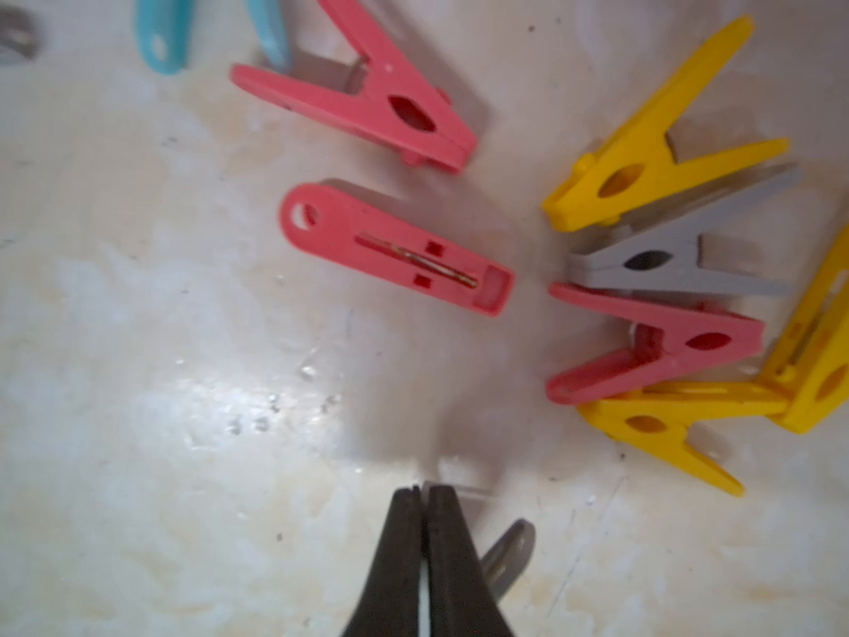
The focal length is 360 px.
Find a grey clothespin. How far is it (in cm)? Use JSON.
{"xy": [509, 552], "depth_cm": 11.6}
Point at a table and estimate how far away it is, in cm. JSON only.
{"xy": [128, 385], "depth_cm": 10.6}
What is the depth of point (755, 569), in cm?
12.5
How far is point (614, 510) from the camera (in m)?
0.12
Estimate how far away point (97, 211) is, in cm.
9.5
